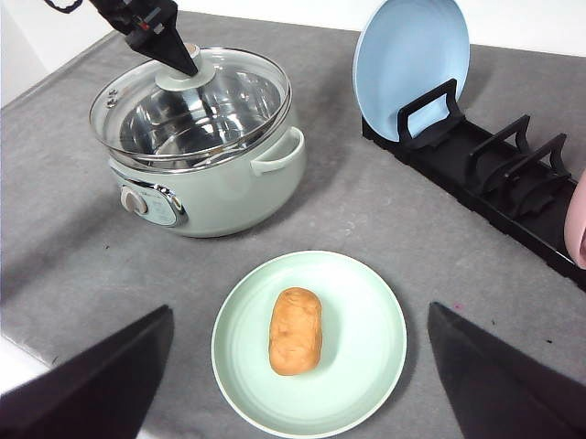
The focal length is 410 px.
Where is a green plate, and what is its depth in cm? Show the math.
Location: (366, 367)
Edge pixels: (211, 344), (406, 344)
Size in pixels = 406 - 211 = 195 px
Real size ≈ 19.9 cm
Distance = focal length × real size / size in pixels = 410 × 19.9 / 195 = 41.8 cm
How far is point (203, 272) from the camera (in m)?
0.521
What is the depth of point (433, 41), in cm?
58.1
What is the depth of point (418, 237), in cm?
51.3
